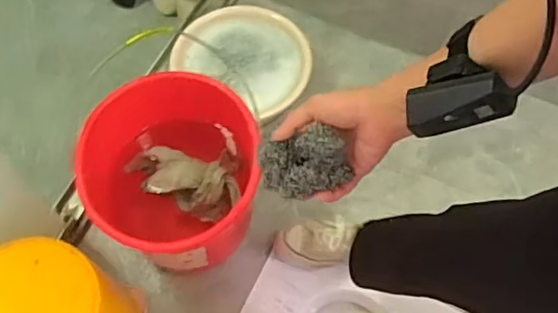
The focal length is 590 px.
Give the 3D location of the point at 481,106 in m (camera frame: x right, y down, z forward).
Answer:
(0.133, -0.033, 0.387)

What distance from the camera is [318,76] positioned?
1.477 metres

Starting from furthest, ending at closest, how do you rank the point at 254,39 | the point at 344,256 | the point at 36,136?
the point at 36,136, the point at 254,39, the point at 344,256

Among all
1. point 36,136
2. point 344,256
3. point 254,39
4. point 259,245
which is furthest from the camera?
point 36,136

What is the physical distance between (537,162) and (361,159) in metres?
0.949

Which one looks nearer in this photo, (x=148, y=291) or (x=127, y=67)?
(x=148, y=291)

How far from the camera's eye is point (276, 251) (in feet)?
3.932

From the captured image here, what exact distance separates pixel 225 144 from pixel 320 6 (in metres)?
0.516

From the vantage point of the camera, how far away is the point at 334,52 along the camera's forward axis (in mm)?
1465

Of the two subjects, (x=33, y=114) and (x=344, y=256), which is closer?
(x=344, y=256)

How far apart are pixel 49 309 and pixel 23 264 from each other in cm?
7.9

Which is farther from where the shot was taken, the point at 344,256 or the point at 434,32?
the point at 434,32

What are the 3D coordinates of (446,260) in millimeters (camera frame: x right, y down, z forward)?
(209, 130, 732)

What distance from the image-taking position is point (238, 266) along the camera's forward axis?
123.5 cm

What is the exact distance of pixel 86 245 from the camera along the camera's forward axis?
125.5 cm

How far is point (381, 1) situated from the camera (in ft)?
4.510

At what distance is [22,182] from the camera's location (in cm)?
148.1

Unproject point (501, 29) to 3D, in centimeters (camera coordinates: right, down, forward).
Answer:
(15.1, -8.6, 39.7)

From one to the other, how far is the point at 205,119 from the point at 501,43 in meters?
0.829

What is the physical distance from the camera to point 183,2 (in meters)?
1.602

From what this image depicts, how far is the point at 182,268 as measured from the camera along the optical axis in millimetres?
1183

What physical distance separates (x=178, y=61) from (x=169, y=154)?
0.281 metres

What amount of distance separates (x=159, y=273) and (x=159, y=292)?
40 millimetres
